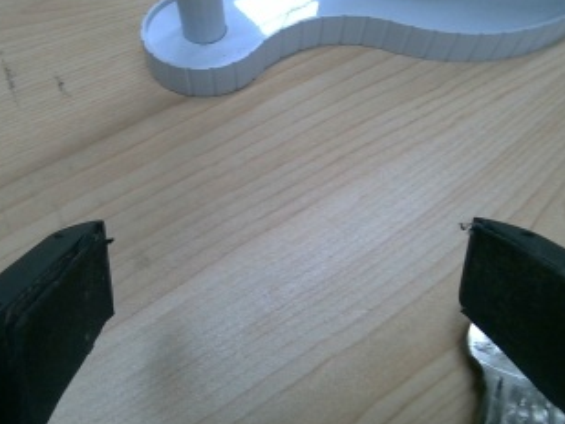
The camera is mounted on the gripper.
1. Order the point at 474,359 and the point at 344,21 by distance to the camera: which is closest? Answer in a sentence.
Between the point at 474,359 and the point at 344,21, the one that comes first in depth is the point at 474,359.
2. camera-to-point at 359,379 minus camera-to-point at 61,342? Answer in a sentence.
Measured from the camera, the point at 359,379 sits behind the point at 61,342 by 5.6 centimetres.
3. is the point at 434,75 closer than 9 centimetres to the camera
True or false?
false
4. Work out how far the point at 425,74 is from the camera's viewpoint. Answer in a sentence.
Measured from the camera, the point at 425,74 is 19.0 centimetres away.
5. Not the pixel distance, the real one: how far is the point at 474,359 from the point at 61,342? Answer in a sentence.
The vector from the point at 474,359 to the point at 61,342 has a length of 11.7 centimetres.
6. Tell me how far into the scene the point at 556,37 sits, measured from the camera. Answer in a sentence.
From the lens, the point at 556,37 is about 20.0 centimetres away.
